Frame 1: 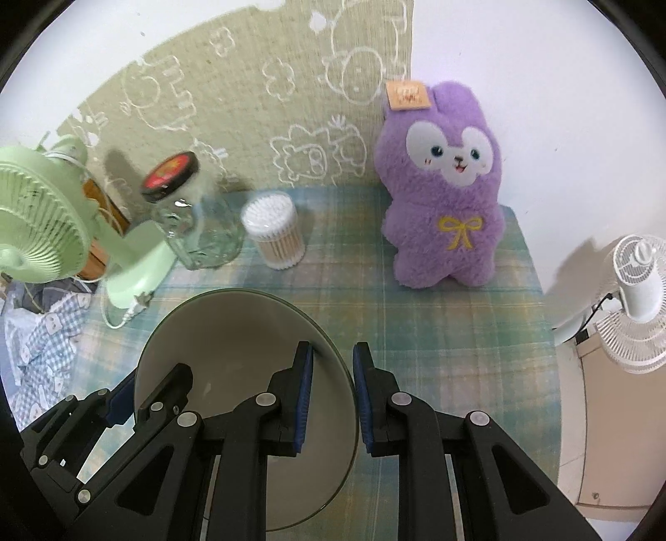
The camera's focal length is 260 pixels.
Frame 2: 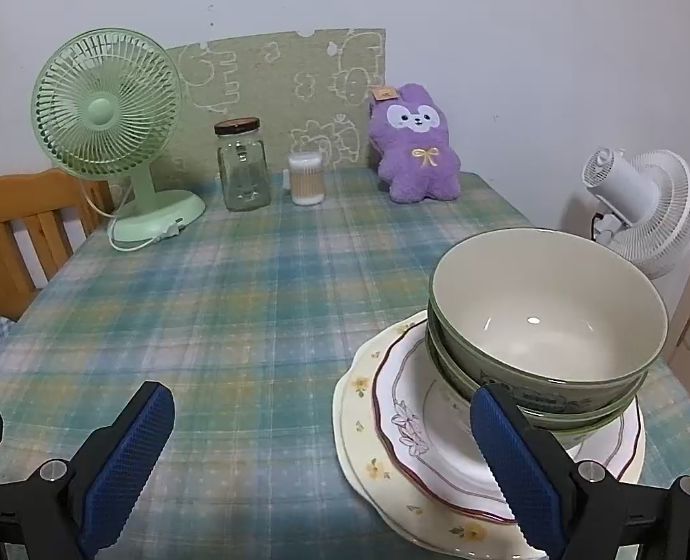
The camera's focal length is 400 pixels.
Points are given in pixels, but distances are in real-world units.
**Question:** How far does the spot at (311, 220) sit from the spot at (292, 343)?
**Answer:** 26.5 centimetres

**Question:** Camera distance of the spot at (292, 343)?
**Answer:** 35.3 centimetres

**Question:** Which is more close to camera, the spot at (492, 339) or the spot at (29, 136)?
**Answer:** the spot at (492, 339)

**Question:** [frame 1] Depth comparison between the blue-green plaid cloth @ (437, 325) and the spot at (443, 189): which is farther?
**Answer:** the blue-green plaid cloth @ (437, 325)

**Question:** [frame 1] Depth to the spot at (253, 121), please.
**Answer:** 26.5 centimetres

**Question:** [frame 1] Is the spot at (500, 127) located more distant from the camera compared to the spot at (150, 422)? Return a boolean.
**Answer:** true

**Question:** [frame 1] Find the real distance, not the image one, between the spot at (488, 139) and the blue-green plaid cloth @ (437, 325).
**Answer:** 19.9 centimetres

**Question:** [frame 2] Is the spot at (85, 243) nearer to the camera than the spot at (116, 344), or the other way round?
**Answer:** the spot at (116, 344)

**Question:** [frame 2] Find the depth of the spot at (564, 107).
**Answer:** 70.6 centimetres

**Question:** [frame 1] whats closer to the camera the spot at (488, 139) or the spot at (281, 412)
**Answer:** the spot at (281, 412)

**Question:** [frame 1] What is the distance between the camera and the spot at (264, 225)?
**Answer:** 24.3 centimetres

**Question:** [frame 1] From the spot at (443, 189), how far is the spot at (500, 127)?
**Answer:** 16.4 centimetres

